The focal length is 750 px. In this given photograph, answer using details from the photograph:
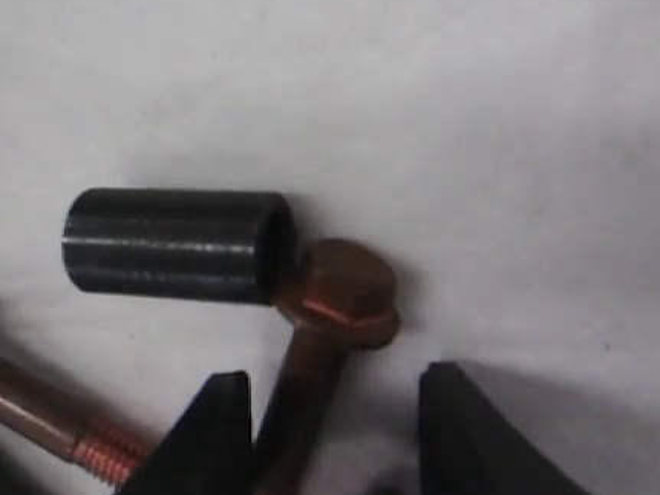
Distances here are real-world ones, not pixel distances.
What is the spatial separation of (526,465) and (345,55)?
66 mm

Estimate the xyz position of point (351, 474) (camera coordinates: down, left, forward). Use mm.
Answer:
(39, -4, 134)

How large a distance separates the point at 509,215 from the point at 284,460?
0.05 metres

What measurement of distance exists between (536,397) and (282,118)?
0.199 ft

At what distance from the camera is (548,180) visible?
115 mm

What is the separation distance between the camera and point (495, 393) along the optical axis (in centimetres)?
12.3

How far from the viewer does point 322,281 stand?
0.364ft

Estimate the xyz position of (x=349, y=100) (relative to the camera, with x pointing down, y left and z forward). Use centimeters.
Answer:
(-2.4, -0.3, 12.1)

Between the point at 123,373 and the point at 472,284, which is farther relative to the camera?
the point at 123,373

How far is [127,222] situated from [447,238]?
5.1 cm

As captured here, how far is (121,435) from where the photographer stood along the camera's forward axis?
13.7 cm

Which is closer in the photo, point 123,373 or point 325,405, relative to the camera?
point 325,405

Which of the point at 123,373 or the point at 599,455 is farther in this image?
the point at 123,373

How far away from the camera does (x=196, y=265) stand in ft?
0.38

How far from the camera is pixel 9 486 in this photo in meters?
0.15

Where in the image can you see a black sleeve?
(176, 247)

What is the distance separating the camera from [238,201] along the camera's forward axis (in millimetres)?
115

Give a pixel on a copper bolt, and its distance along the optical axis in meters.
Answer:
[334, 299], 0.111 meters

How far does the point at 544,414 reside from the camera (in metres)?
0.12
